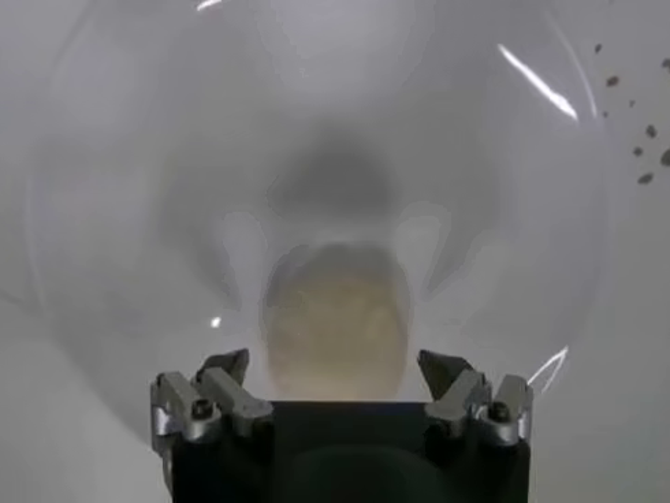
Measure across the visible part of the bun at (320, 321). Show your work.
Real size ~ 8.8 cm
Edge pixels: (261, 321), (409, 321)
Apparent size = 409 - 261 = 148 px
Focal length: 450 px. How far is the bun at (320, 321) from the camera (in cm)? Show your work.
Distance from the camera = focal length * real size / apparent size = 450 * 8.8 / 148 = 26.8 cm
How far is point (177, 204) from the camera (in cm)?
25.1
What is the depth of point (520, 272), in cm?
27.2
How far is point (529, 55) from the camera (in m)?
0.255
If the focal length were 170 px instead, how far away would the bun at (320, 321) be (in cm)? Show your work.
Distance from the camera = focal length * real size / apparent size = 170 * 8.8 / 148 = 10.1 cm
